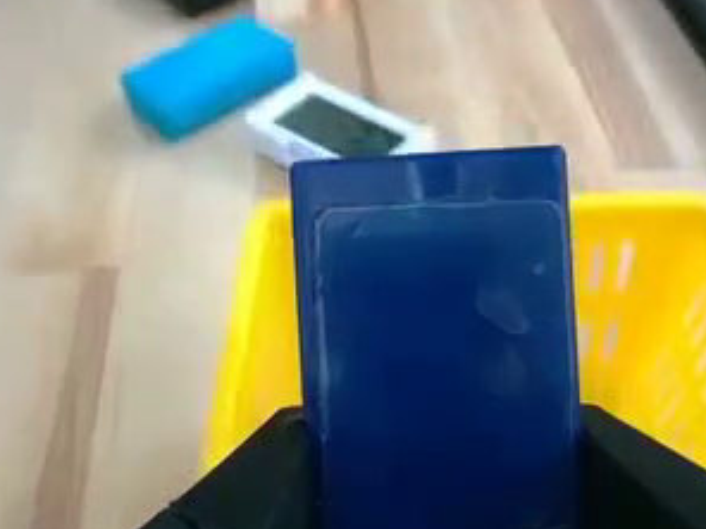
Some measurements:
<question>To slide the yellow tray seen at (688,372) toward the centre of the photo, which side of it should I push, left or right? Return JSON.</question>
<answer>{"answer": "right"}</answer>
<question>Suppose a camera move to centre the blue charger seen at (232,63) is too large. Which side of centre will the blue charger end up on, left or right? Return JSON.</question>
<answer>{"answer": "right"}</answer>
